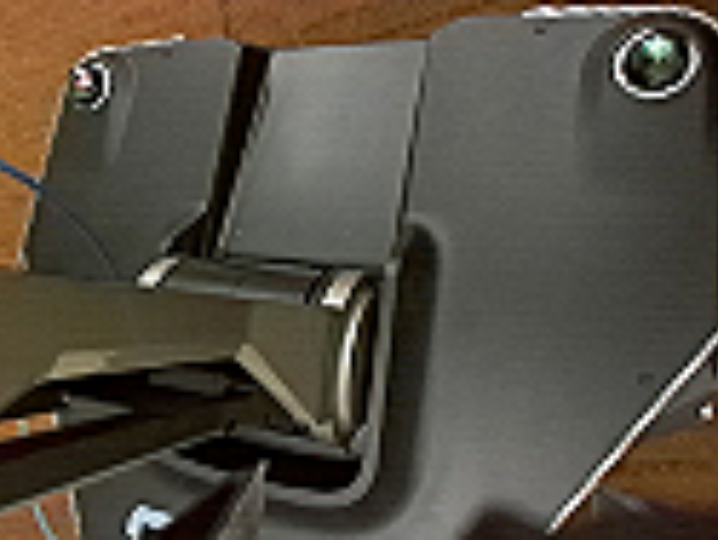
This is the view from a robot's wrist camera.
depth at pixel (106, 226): 53 cm
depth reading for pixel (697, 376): 36 cm
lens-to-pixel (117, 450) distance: 21 cm
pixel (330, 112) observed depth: 50 cm
